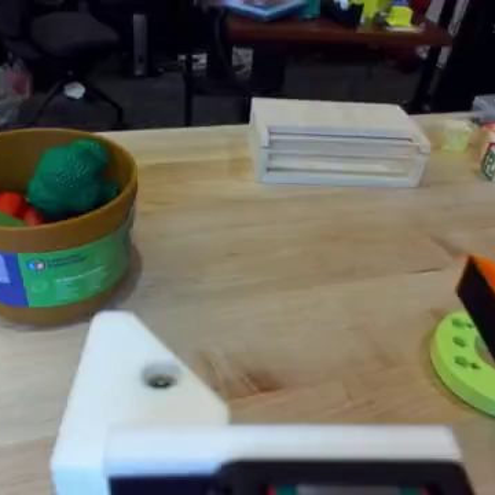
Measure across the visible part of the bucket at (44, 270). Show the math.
Physical size ~ 15.5 cm
Opposite edges: (31, 129), (31, 323)
Size in pixels = 323 - 129 = 194 px
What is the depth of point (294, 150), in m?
0.554
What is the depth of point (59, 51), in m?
2.159
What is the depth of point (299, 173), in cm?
55.0
